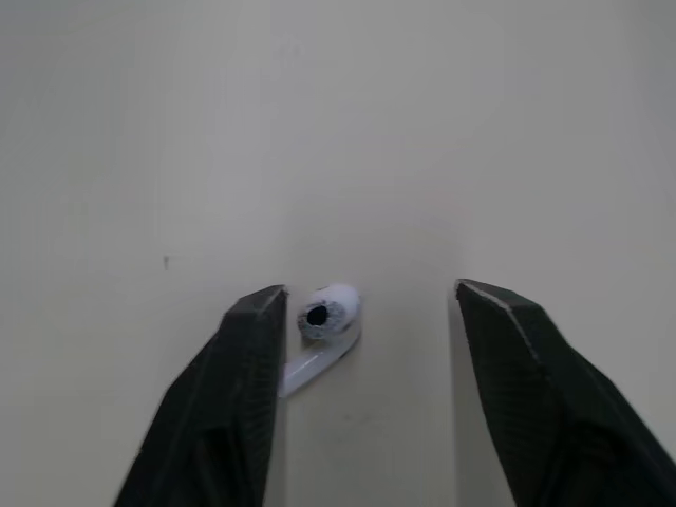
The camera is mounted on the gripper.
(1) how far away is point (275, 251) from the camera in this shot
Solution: Roughly 11.0 centimeters.
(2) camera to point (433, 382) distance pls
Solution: It's about 10.8 centimeters away.
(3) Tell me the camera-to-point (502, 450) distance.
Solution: Around 7.8 centimeters.
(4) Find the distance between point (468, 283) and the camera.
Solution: Somewhere near 10.4 centimeters.
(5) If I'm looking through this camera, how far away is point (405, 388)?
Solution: Looks like 10.7 centimeters.
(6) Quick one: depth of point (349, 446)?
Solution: The camera is 10.4 centimeters from point (349, 446).
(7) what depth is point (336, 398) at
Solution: About 10.5 centimeters from the camera.
